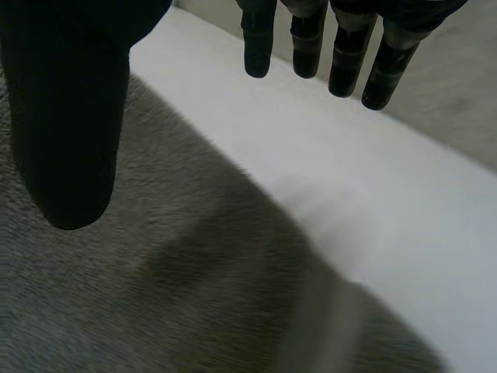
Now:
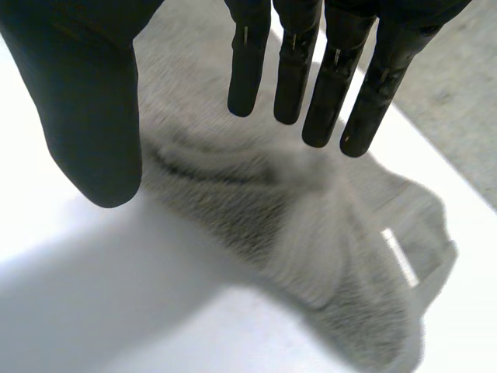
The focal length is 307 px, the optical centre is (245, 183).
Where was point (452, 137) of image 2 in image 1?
[486, 144]
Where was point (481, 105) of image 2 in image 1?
out of view
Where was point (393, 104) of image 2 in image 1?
[406, 126]
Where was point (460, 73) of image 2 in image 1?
[469, 75]
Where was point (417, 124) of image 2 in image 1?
[440, 140]
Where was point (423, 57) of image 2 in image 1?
[422, 71]
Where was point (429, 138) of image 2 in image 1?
[460, 151]
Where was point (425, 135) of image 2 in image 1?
[454, 149]
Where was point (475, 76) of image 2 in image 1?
[488, 74]
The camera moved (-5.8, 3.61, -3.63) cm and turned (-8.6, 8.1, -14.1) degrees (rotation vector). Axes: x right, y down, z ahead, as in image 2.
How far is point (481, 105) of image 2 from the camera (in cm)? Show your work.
Same point in image 1: out of view, so can't triangulate
Estimated depth ≈ 55.6 cm
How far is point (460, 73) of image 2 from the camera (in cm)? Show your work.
Same point in image 1: (469, 75)
Lens distortion: small
With the camera's turn undone = (469, 75) rotated by (8.6, -8.1, 14.1) degrees = (441, 85)
Parallax in x = 441 - 460 = -19 px
Pixels from centre = 441 - 245 = 196 px
Depth = (focal length · move right - pixels from centre · move ahead) / parallax = (307 · (-5.8) - 196 · (-3.63)) / (-19) = (-1780.6 - (-711.48)) / (-19) = -1069.12 / (-19) = 56.3 cm
